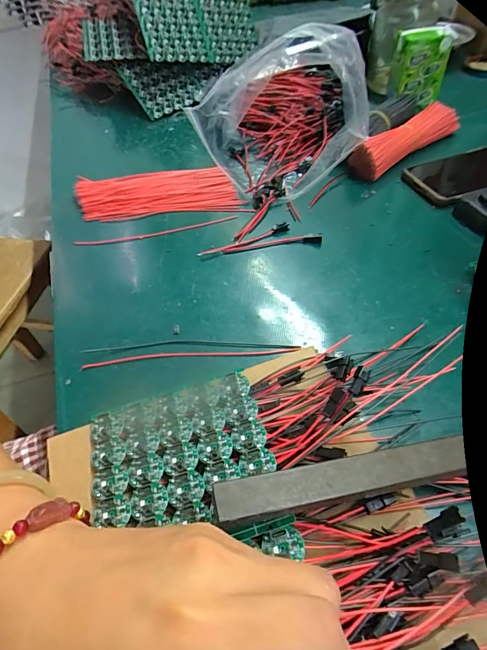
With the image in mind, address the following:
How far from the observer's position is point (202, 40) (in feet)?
1.960

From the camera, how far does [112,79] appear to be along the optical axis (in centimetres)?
65.7

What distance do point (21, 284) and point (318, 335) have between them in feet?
1.959

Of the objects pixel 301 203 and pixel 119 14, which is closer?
pixel 301 203

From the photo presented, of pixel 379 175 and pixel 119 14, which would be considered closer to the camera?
pixel 379 175

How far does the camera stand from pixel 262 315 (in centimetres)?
33.3

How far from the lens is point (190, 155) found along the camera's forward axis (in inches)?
20.72

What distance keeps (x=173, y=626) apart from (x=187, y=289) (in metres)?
0.273

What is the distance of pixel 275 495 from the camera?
197 mm

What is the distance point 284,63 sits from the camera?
0.496 meters

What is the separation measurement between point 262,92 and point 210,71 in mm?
160

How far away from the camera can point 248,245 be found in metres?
0.396

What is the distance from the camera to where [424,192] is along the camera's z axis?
0.435 metres

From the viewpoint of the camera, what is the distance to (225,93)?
1.633 ft

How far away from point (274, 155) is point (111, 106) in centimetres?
33.3

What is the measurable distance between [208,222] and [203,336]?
16.0 cm

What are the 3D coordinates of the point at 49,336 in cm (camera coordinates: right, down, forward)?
(-63.9, 3.7, 127.9)

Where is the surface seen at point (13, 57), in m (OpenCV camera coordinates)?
(-0.636, -0.738, 1.073)

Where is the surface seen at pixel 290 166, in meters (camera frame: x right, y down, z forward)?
(0.057, -0.191, 0.470)

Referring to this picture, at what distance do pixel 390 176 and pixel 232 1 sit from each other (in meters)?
0.413

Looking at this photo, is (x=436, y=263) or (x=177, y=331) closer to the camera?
(x=177, y=331)

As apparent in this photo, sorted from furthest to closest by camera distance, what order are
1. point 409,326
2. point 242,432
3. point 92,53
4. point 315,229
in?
point 92,53 → point 315,229 → point 409,326 → point 242,432

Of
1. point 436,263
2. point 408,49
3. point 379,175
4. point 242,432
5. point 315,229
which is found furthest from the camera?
point 408,49
